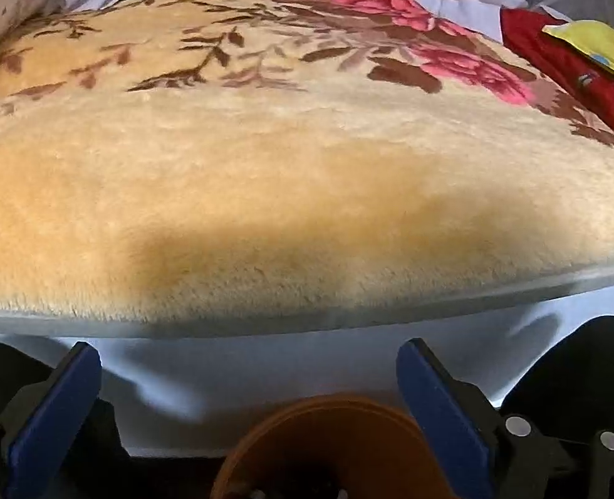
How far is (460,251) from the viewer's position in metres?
0.196

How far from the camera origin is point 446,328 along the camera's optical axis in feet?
0.991

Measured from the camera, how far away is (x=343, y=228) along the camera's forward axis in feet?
0.593

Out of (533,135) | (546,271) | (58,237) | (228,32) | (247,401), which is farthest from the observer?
(228,32)

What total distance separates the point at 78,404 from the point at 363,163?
0.167 meters

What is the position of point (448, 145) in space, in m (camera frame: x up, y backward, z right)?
(0.063, -0.221, 0.089)

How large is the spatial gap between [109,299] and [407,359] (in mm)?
131

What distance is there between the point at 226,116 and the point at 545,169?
0.224 m

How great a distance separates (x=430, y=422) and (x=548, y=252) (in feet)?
0.585

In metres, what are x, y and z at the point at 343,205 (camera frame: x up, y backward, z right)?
(0.021, -0.182, 0.018)

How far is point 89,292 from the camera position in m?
0.155

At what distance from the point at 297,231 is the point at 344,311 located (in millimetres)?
53

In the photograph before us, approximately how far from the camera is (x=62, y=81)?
28.4 centimetres

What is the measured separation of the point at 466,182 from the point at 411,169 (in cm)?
3.4

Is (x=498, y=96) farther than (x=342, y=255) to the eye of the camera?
Yes

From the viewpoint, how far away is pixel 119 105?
0.734 feet

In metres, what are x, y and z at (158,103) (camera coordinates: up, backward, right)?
(0.098, -0.230, -0.097)

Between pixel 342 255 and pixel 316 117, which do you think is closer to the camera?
pixel 342 255

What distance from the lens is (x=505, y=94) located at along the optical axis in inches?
17.48

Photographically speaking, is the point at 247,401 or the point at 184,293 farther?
the point at 247,401

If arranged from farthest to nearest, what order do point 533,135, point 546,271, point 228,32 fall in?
1. point 228,32
2. point 533,135
3. point 546,271

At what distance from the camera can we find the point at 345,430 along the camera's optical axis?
15.57 inches

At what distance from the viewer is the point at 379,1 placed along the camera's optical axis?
680mm
